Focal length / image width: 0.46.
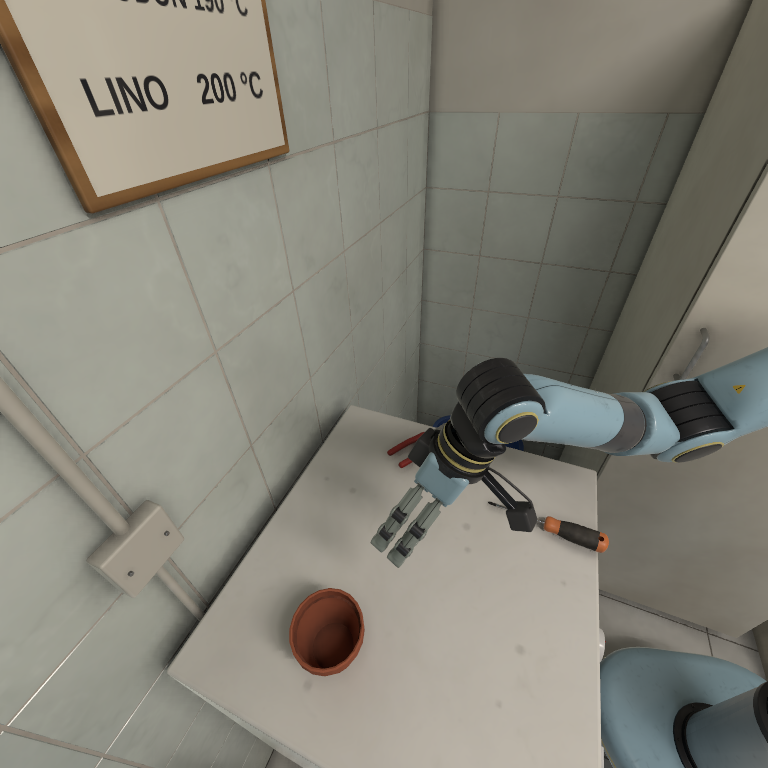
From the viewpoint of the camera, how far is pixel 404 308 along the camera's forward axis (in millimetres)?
1304

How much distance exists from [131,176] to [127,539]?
1.282 ft

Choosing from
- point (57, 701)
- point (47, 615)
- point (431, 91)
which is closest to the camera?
point (47, 615)

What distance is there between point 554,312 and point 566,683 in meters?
1.08

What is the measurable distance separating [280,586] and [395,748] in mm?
269

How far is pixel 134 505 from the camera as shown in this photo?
0.47 m

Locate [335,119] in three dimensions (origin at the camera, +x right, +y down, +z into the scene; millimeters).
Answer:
(-87, -472, 678)

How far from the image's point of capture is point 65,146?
0.31m

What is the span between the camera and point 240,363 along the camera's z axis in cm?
59.0

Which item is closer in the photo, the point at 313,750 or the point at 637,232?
the point at 313,750

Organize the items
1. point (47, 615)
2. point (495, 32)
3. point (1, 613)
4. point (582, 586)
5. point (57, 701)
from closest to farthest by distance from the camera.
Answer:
point (1, 613), point (47, 615), point (57, 701), point (582, 586), point (495, 32)

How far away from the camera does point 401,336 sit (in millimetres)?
1345

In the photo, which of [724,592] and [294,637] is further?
[724,592]

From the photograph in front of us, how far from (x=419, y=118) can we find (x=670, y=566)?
58.52 inches

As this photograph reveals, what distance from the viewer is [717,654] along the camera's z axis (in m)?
1.24

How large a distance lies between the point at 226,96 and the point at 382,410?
1005 millimetres

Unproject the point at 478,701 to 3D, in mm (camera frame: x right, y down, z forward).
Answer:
(126, 424, 507)

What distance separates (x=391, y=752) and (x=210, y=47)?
84.8cm

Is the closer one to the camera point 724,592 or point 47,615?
point 47,615

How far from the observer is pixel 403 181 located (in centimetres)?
103.8

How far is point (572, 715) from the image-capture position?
493mm

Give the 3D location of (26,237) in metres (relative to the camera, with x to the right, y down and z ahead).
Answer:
(-0.294, -0.121, 0.312)

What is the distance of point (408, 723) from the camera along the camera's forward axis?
19.36 inches
